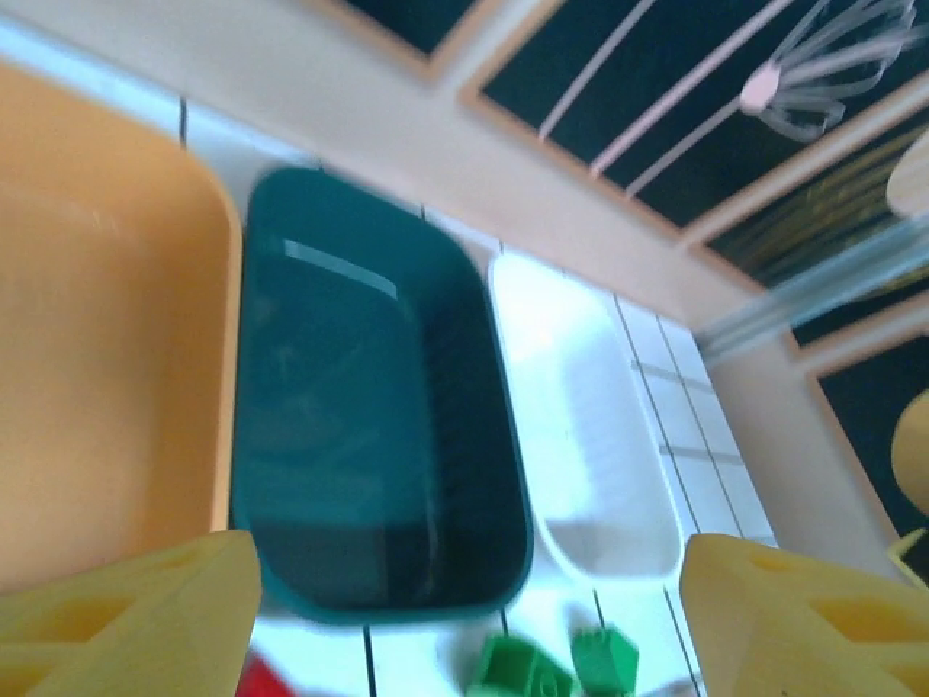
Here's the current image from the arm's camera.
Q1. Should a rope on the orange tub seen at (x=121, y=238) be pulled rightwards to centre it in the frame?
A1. yes

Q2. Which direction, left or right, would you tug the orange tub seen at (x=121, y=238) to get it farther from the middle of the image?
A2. left

